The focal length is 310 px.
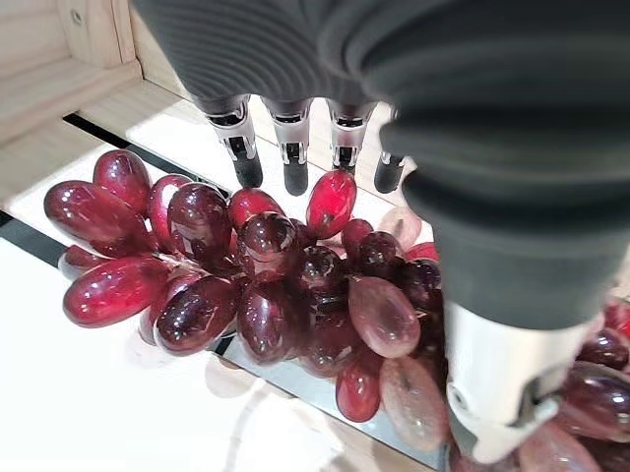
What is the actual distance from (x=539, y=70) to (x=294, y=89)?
5.9 centimetres

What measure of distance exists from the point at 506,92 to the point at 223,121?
0.100 m

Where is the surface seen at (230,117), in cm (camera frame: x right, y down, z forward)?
(-3.4, -5.1, 11.6)

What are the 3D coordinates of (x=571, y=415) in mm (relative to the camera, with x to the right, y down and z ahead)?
(70, 45, 86)

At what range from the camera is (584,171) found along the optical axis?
0.142 feet

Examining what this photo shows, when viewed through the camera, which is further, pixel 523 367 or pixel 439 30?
pixel 523 367

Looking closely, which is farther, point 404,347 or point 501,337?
point 404,347

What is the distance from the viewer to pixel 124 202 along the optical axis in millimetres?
122

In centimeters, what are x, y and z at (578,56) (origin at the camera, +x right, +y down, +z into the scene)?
(3.2, -2.5, 3.9)

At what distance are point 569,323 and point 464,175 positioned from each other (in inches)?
1.48

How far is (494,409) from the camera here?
0.242 ft

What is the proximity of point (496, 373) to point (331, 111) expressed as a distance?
0.380 ft

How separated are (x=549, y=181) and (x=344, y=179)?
0.102 metres

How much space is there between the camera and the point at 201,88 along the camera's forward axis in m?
0.085

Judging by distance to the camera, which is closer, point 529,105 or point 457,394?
point 529,105

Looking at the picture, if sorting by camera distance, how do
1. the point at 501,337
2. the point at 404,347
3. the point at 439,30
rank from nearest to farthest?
the point at 439,30, the point at 501,337, the point at 404,347

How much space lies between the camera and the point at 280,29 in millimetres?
61

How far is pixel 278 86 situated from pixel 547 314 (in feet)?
0.266

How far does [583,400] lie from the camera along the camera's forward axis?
86mm

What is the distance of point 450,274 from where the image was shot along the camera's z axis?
0.210ft

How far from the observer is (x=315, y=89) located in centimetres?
8.3

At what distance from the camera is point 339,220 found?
0.471 ft

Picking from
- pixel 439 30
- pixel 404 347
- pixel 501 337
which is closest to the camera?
pixel 439 30
